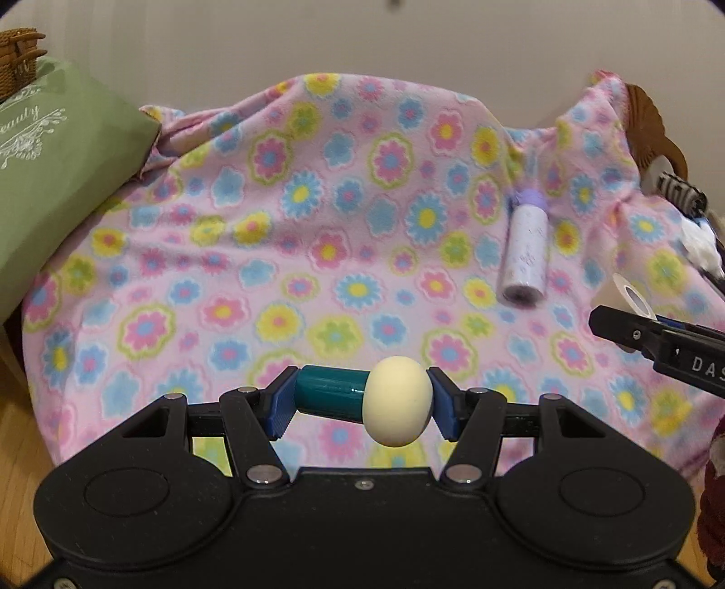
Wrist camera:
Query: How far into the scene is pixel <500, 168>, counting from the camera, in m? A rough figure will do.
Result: 0.48 m
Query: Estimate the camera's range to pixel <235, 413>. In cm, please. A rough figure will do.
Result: 9 cm
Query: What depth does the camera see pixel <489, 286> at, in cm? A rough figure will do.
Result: 49 cm
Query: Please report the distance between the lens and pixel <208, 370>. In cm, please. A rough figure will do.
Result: 30 cm
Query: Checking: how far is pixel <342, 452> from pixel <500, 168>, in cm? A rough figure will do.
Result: 46 cm
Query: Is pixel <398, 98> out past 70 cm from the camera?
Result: no
